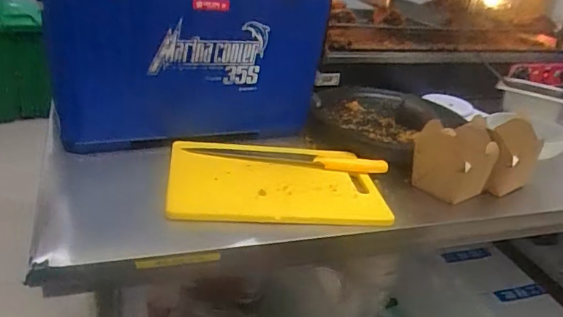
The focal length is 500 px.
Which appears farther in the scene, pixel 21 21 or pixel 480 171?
pixel 21 21

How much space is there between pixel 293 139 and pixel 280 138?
0.029 m

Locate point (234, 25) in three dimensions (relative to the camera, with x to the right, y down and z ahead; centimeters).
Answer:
(-8.1, -22.9, 86.1)

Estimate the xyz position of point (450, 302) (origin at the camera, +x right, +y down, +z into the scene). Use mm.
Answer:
(515, 441, 1533)

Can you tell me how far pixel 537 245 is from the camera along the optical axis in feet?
5.556

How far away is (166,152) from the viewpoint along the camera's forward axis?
2.923 feet

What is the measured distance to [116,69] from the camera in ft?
2.948

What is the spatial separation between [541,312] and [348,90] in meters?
0.901

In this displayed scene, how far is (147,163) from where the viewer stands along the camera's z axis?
858 mm

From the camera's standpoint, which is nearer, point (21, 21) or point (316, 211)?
point (316, 211)

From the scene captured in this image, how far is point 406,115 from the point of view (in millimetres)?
1093

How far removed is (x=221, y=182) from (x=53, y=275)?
0.920 ft

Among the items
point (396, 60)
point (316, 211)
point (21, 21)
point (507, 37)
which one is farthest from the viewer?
point (21, 21)

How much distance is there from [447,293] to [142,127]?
1.081 meters

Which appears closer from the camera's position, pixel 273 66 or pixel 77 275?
pixel 77 275

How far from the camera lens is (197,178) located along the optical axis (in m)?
0.822

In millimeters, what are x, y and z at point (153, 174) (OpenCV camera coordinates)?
(-215, 28, 844)

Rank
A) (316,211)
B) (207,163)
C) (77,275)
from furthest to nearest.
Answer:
(207,163) → (316,211) → (77,275)

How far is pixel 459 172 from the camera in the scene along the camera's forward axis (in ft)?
2.711

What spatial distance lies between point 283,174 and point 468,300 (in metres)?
0.960

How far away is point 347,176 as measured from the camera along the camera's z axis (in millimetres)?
882

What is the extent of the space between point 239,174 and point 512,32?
102.6cm

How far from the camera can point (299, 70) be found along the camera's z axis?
955 millimetres
